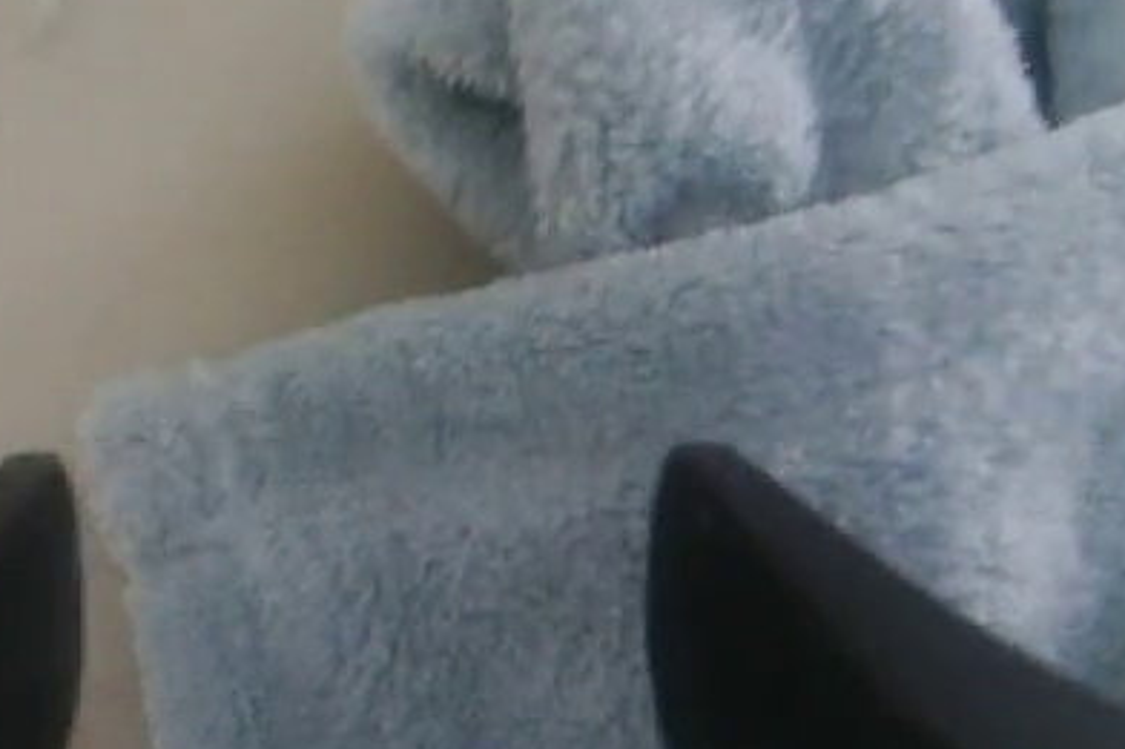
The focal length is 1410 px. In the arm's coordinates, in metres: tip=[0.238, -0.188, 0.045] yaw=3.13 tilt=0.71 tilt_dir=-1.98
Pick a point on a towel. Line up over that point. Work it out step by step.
Towel: pixel (845, 73)
Spot straight below the gripper: (258, 626)
Gap right in the image ≈ 0.057 m
Gap up in the image ≈ 0.060 m
Image right, in the arm's axes = (cos(yaw), sin(yaw)) = (cos(3.13), sin(3.13)) = (-1.000, 0.012)
Image up, in the arm's axes = (-sin(yaw), cos(yaw)) = (-0.012, -1.000)
Move = gap right × image right + gap up × image up = 0.057 × (-1.000, 0.012) + 0.060 × (-0.012, -1.000) = (-0.058, -0.059) m
Goal = tip + move = (0.238, -0.188) + (-0.058, -0.059) = (0.180, -0.247) m
Length of the move = √((-0.058)² + (-0.059)²) = 0.083 m
Already lined up (within 0.02 m)? 0.083 ≥ 0.02, so no
